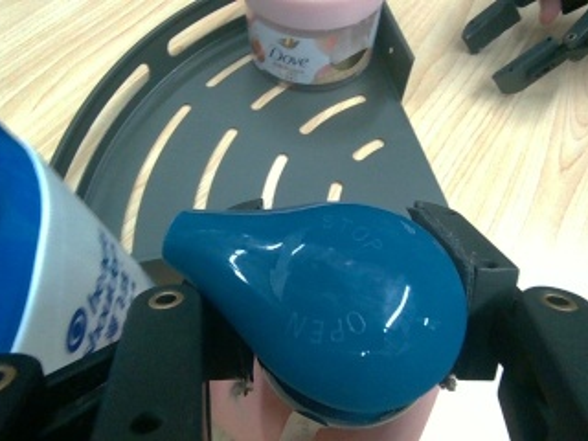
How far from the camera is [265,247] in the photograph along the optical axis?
0.08 meters

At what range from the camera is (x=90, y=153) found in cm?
25.7

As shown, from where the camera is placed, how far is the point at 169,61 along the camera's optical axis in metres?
0.29

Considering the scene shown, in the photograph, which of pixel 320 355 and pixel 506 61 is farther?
pixel 506 61

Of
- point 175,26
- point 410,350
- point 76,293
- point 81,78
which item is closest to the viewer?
point 410,350

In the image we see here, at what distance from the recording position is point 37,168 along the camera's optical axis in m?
0.08

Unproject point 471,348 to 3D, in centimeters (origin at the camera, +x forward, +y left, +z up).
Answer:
(8.0, -3.6, -2.6)

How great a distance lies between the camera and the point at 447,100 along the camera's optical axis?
285 millimetres

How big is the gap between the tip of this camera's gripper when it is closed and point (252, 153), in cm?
16.2

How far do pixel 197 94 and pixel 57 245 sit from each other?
225 mm

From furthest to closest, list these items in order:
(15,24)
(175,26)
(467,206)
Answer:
(15,24), (175,26), (467,206)

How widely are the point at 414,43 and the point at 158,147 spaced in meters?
0.21

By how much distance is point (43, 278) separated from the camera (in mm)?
78

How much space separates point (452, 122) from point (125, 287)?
247mm

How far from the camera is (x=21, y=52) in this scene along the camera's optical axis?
310mm

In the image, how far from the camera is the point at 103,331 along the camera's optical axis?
0.10 m

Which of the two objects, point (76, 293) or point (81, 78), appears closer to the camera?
point (76, 293)

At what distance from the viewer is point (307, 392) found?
0.07m

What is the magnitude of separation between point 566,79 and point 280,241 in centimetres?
32.1

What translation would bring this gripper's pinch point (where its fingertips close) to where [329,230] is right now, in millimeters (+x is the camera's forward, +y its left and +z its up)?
(-37, 5, 6)

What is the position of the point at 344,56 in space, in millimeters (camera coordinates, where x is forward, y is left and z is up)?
(264, -34, 109)

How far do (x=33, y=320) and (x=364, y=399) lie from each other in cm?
6.5

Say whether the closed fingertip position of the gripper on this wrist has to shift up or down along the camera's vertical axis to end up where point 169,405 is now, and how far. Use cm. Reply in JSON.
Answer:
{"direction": "down", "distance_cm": 1.6}

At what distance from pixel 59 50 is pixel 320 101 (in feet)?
0.68

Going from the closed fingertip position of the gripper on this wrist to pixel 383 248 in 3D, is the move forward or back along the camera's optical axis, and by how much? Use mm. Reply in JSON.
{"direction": "back", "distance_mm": 40}

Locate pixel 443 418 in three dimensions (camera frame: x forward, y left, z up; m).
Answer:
(0.189, -0.072, -0.095)
